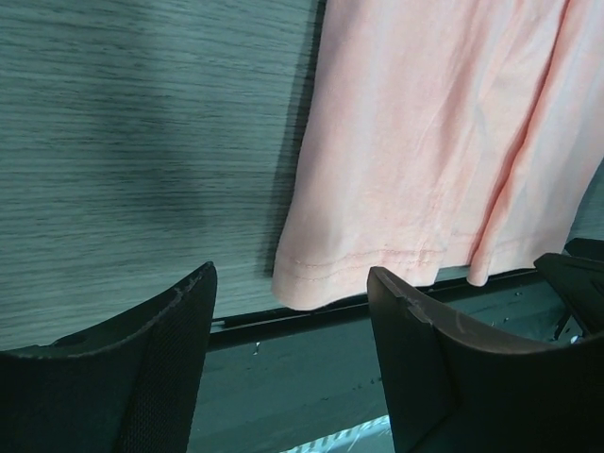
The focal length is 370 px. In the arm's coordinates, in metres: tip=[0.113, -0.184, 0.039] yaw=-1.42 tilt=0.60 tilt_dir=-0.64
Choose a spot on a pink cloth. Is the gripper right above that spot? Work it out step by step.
Pink cloth: pixel (451, 151)
Going straight down, the gripper lands at: (266, 241)
Error right in the picture ≈ 0.100 m
Error up in the picture ≈ 0.033 m
Picture right, in the arm's axes = (cos(yaw), sin(yaw)) = (cos(-1.42), sin(-1.42)) = (0.150, -0.989)
Picture up, in the arm's axes = (-sin(yaw), cos(yaw)) = (0.989, 0.150)
Move = error right × picture right + error up × picture up = 0.100 × (0.150, -0.989) + 0.033 × (0.989, 0.150) = (0.048, -0.094) m
Goal = tip + move = (0.113, -0.184) + (0.048, -0.094) = (0.161, -0.278) m
Distance to move = √(0.048² + (-0.094)²) = 0.106 m
Lined up (within 0.02 m)? 0.106 ≥ 0.02, so no
